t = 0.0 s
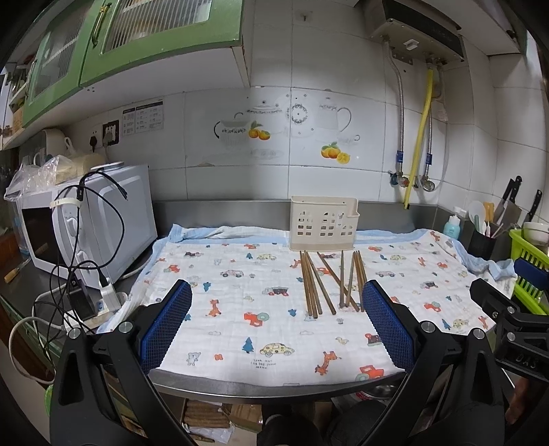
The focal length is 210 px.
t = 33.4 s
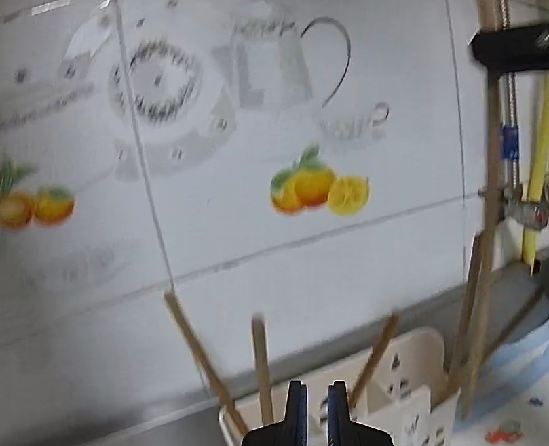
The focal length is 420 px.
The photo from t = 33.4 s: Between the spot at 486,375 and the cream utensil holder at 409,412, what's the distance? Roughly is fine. Around 10in
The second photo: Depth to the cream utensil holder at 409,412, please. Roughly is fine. Around 11in
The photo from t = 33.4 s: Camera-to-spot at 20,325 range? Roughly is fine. Around 12in
